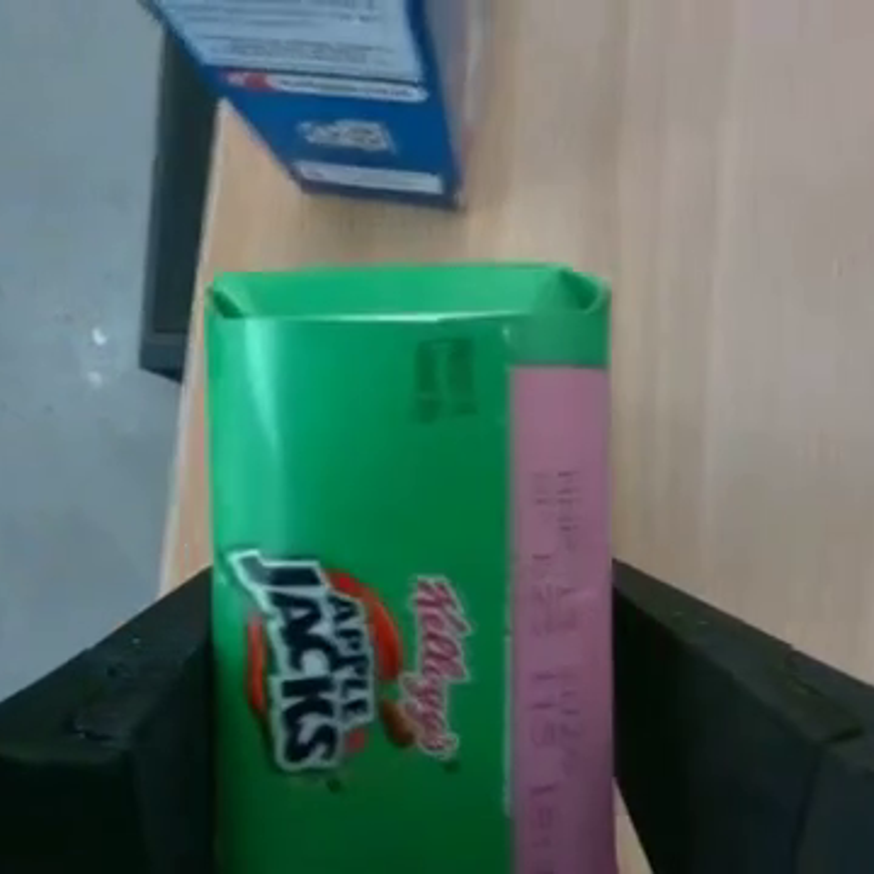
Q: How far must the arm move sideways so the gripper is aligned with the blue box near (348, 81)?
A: left by 0.010 metres
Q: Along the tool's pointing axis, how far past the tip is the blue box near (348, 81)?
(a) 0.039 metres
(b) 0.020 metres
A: a
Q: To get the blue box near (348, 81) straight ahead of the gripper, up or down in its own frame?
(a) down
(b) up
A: b
